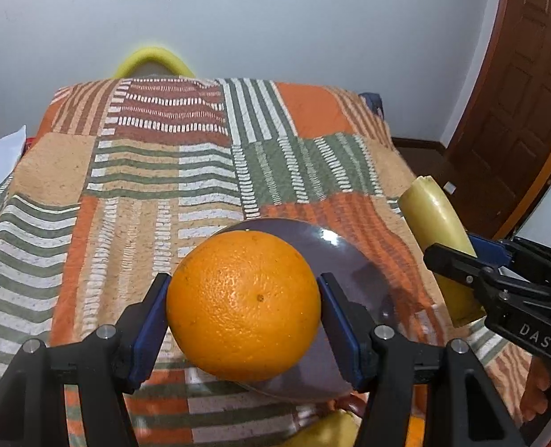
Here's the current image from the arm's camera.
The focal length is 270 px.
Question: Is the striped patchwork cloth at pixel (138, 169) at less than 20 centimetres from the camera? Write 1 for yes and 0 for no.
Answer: 0

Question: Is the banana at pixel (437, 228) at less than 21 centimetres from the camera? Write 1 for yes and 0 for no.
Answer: 1

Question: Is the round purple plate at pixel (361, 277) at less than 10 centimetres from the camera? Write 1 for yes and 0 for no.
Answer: 0

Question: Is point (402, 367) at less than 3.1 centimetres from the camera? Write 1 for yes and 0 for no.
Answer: 0

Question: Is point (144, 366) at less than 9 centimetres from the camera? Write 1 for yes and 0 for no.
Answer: 1

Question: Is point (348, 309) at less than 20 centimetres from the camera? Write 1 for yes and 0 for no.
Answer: 1

